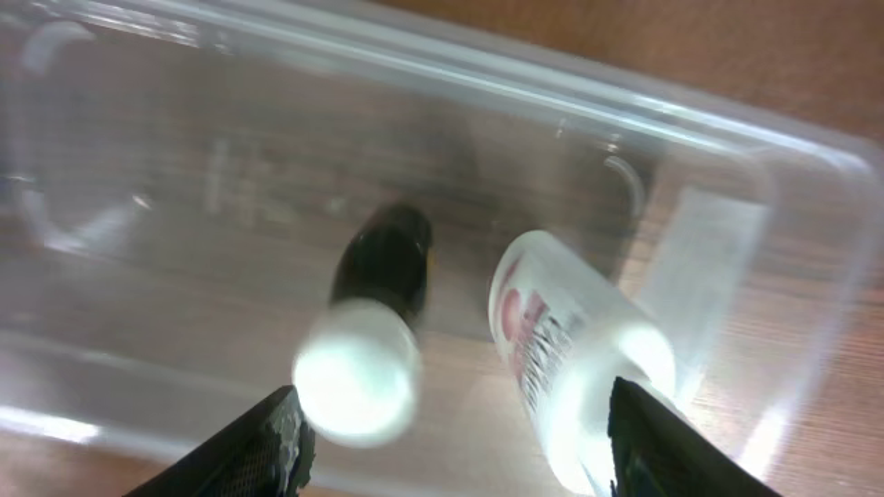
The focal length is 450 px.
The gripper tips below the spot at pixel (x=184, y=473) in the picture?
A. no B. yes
A. no

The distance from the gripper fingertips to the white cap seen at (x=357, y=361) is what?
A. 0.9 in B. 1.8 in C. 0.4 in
A. 0.9 in

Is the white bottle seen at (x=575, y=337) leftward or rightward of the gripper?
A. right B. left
A. right

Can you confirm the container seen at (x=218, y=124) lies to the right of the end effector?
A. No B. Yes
A. No

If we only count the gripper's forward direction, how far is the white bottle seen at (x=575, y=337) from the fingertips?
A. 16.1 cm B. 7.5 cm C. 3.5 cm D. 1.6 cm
C. 3.5 cm

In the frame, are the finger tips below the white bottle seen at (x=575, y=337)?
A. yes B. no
A. yes

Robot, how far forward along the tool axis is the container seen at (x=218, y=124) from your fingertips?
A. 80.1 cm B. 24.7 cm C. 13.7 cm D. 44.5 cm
C. 13.7 cm

